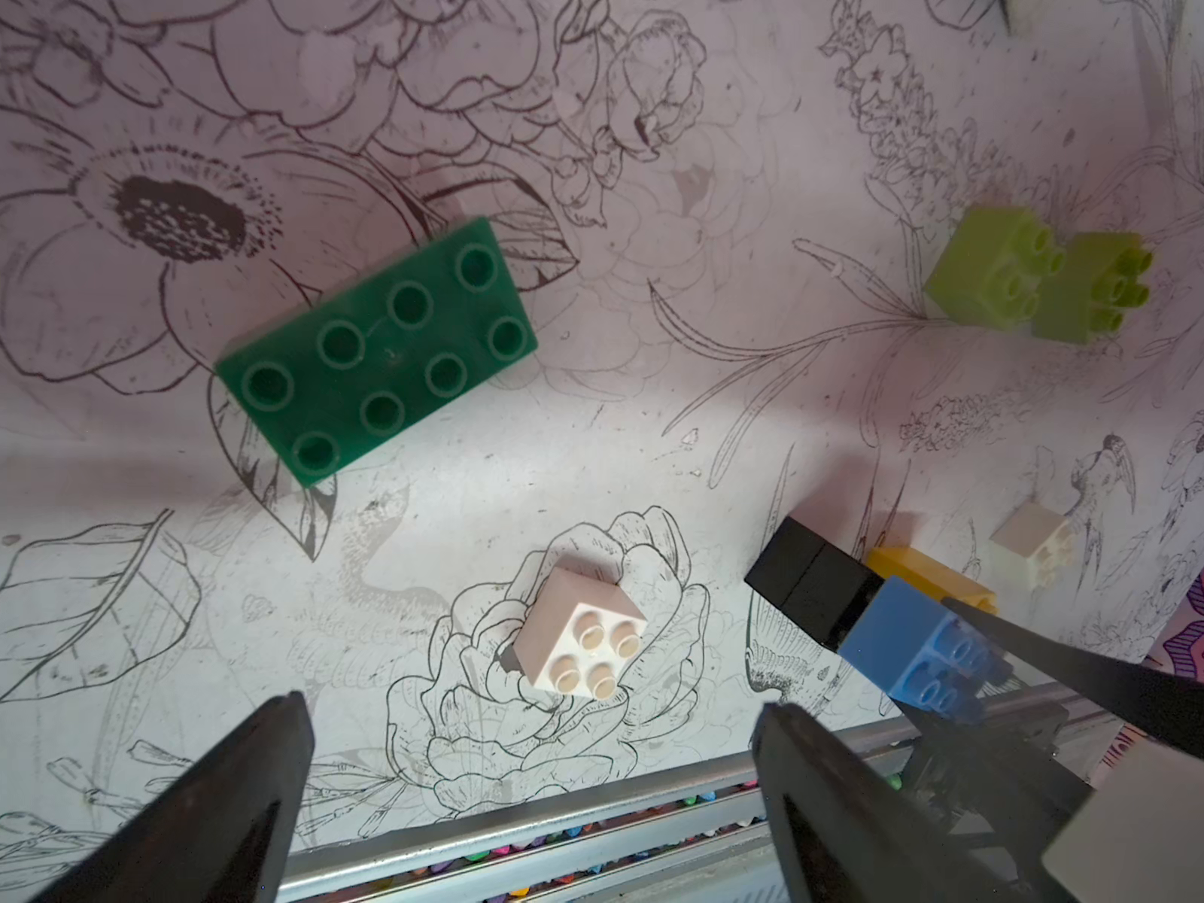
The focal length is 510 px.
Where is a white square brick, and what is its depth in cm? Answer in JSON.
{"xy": [578, 641], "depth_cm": 15.8}
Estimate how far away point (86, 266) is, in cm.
10.2
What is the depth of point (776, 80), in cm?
14.4
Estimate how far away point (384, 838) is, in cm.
18.7
